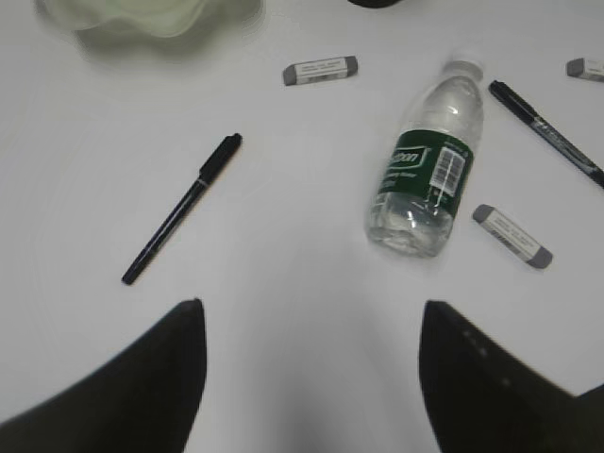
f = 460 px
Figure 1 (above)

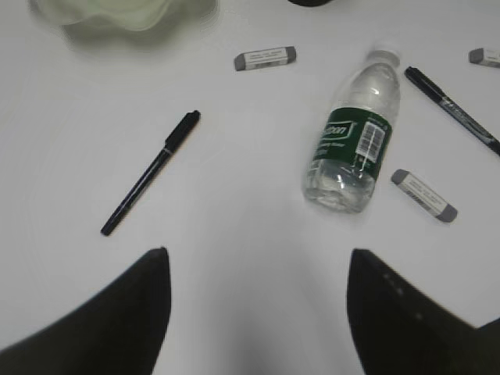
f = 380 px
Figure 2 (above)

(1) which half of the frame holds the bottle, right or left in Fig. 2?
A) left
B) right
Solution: B
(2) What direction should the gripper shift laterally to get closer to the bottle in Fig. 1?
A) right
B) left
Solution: A
